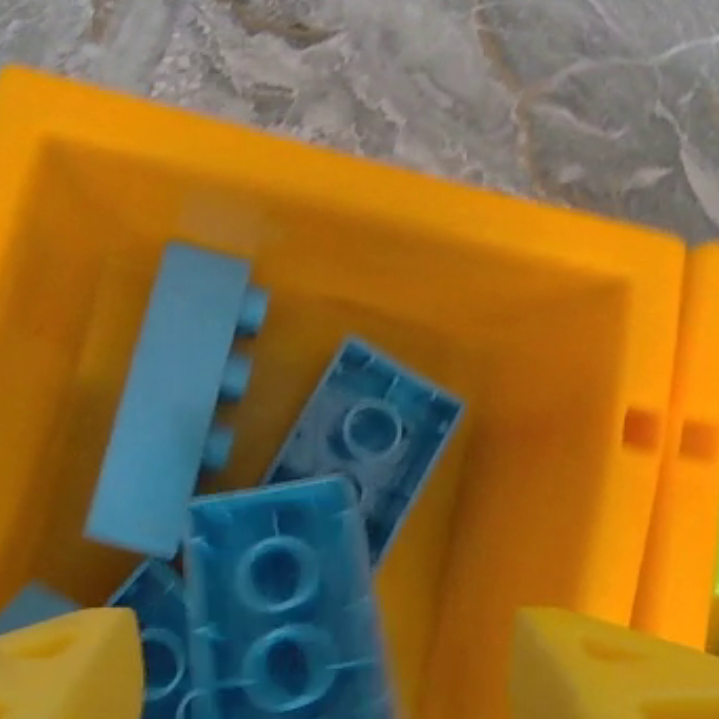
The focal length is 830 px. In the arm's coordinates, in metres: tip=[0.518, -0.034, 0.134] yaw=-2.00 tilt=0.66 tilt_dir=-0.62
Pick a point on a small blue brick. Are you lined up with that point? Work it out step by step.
Small blue brick: pixel (154, 593)
Where the gripper would land, going straight down: (277, 601)
Error right in the image ≈ -0.024 m
Error up in the image ≈ -0.001 m
Image right, in the arm's axes = (cos(yaw), sin(yaw)) = (cos(-2.00), sin(-2.00)) = (-0.416, -0.909)
Image up, in the arm's axes = (-sin(yaw), cos(yaw)) = (0.909, -0.416)
Move = error right × image right + error up × image up = -0.024 × (-0.416, -0.909) + (-0.001) × (0.909, -0.416) = (0.009, 0.022) m
Goal = tip + move = (0.518, -0.034) + (0.009, 0.022) = (0.527, -0.012) m
Distance to move = √(0.009² + 0.022²) = 0.024 m
Lined up (within 0.02 m)? 0.024 ≥ 0.02, so no
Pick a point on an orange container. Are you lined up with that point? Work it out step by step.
Orange container: pixel (532, 310)
Where the gripper would land, going straight down: (277, 601)
Error right in the image ≈ 0.051 m
Error up in the image ≈ 0.056 m
Image right, in the arm's axes = (cos(yaw), sin(yaw)) = (cos(-2.00), sin(-2.00)) = (-0.416, -0.909)
Image up, in the arm's axes = (-sin(yaw), cos(yaw)) = (0.909, -0.416)
Move = error right × image right + error up × image up = 0.051 × (-0.416, -0.909) + 0.056 × (0.909, -0.416) = (0.030, -0.070) m
Goal = tip + move = (0.518, -0.034) + (0.030, -0.070) = (0.548, -0.104) m
Distance to move = √(0.030² + (-0.070)²) = 0.076 m
Lined up (within 0.02 m)? 0.076 ≥ 0.02, so no
